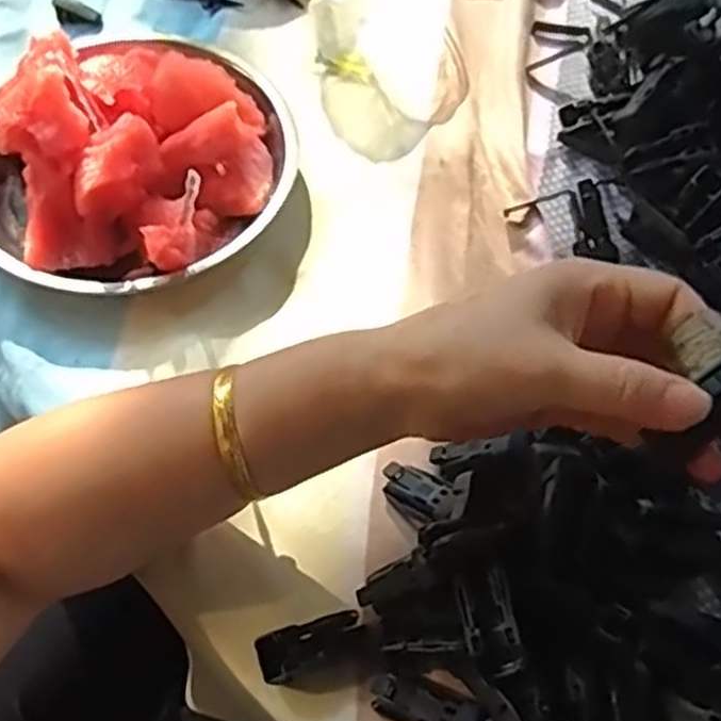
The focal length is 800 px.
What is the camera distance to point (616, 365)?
0.268 metres

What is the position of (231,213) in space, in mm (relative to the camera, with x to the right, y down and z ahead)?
(-72, -79, 454)

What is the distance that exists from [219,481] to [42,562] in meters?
0.085

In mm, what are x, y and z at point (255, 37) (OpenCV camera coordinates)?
(-69, -205, 551)

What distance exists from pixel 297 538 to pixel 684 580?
0.176 m

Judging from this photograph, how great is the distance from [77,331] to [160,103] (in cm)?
13.9

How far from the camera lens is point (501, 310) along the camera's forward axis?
11.07 inches

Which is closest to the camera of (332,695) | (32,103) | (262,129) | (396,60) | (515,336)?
(515,336)

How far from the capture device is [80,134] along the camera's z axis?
429mm

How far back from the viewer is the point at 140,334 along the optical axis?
16.57 inches

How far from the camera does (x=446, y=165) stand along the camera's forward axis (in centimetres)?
48.5

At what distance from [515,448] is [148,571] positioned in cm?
17.1

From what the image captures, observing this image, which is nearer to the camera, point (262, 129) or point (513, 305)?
point (513, 305)

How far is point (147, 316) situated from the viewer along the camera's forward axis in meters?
0.425

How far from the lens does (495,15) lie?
570 mm

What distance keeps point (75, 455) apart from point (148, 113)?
0.231 metres

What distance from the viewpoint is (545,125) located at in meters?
0.513

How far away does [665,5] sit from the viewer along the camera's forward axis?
50.9 centimetres

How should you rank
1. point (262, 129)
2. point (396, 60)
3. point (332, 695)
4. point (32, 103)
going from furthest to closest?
point (396, 60)
point (262, 129)
point (32, 103)
point (332, 695)

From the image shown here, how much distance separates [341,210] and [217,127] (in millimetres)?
80

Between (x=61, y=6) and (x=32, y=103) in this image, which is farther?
(x=61, y=6)

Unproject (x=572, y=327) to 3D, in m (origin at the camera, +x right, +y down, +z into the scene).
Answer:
(0.072, -0.010, 0.279)

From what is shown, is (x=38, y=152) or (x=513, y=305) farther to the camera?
(x=38, y=152)
